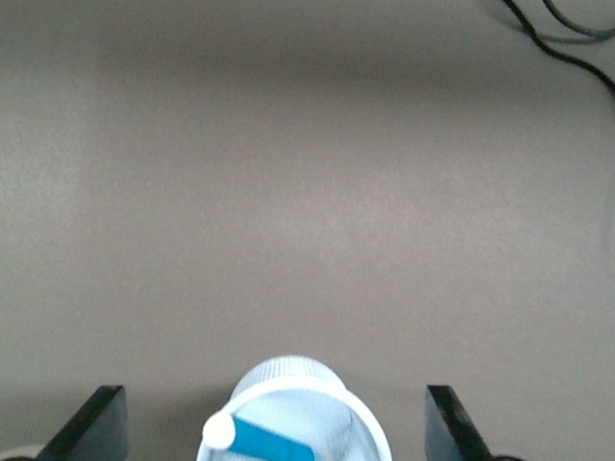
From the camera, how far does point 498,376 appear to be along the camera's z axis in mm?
340

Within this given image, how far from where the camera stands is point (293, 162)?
345 mm

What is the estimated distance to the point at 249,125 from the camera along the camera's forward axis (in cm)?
34.5

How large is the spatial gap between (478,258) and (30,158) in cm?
30.8

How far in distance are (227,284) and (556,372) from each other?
0.23 m

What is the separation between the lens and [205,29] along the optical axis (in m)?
0.35

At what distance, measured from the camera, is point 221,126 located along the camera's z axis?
0.34 metres

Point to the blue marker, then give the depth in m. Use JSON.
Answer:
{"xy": [270, 444], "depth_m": 0.246}

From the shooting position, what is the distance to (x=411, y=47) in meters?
0.36

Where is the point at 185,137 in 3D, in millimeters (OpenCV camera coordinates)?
(-82, -63, 341)

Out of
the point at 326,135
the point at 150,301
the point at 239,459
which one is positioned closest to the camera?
the point at 239,459

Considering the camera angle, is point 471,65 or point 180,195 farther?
point 471,65

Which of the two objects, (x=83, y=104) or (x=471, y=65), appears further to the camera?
(x=471, y=65)

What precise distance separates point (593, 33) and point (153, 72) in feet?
1.04

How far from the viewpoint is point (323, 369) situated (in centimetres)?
32.0

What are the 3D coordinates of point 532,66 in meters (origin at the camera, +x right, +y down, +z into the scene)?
(0.163, -0.119, 0.367)

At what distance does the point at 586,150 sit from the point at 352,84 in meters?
0.17

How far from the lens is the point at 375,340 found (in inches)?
13.24
